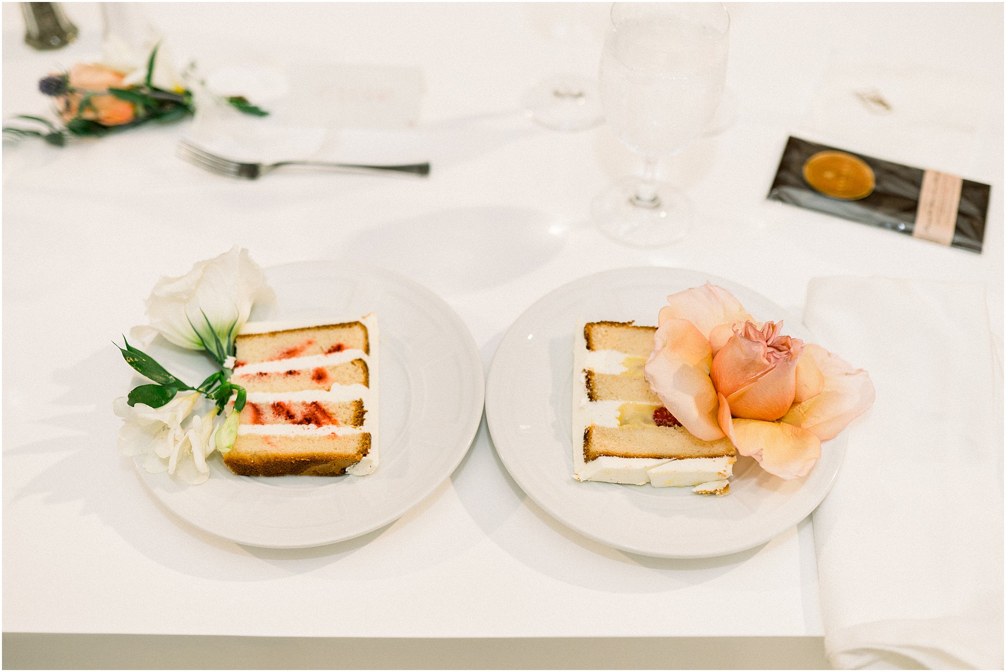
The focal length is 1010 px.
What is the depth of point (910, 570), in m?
0.543
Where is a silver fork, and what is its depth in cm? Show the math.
Pixel: (266, 168)
Edges: (178, 154), (428, 172)
Size in the image = √((428 − 178)² + (172 − 154)²) = 251 px
True size ≈ 19.0 cm
Distance = focal length × true size / size in the image = 1010 × 19.0 / 251 = 76.5 cm
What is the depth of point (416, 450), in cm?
57.5
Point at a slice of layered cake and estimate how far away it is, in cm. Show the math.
Pixel: (635, 418)
Edges: (574, 339), (699, 493)
Size in the image = √((699 − 574)² + (493 − 339)²) = 198 px
True size ≈ 11.1 cm
Distance = focal length × true size / size in the image = 1010 × 11.1 / 198 = 56.6 cm
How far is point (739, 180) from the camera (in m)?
0.762
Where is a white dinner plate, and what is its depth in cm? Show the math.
Pixel: (631, 507)
Edges: (507, 332), (767, 540)
Size in the image = √((767 − 507)² + (540 − 332)²) = 333 px
True size ≈ 18.6 cm
Distance = focal length × true size / size in the image = 1010 × 18.6 / 333 = 56.4 cm
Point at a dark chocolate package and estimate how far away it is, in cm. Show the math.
Pixel: (883, 193)
Edges: (779, 167), (984, 219)
Size in the image = √((984 − 779)² + (219 − 167)²) = 211 px
True size ≈ 15.4 cm
Distance = focal length × true size / size in the image = 1010 × 15.4 / 211 = 73.7 cm
